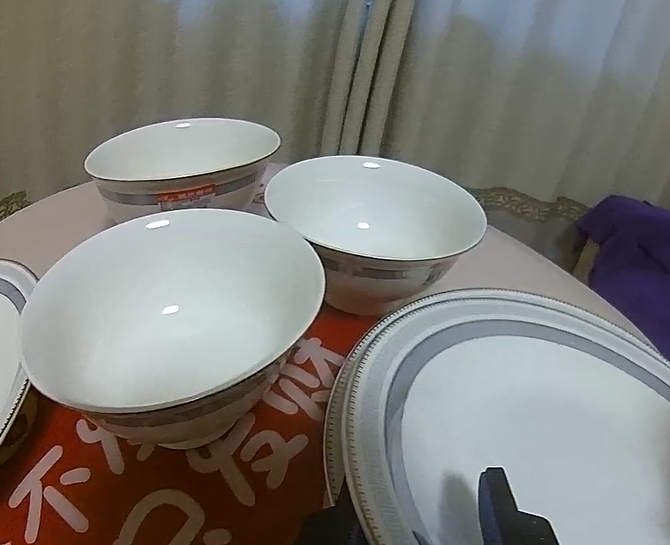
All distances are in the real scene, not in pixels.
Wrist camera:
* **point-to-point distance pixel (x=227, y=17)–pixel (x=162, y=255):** 0.831 m
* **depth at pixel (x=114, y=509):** 0.140 m
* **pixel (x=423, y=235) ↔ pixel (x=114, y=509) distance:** 0.216 m
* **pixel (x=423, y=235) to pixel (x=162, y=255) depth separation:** 0.059 m
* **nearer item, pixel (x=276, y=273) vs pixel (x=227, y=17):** pixel (x=276, y=273)
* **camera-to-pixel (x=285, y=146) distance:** 0.982 m
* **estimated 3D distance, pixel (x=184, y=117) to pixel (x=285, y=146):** 0.248 m
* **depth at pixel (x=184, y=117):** 0.910 m
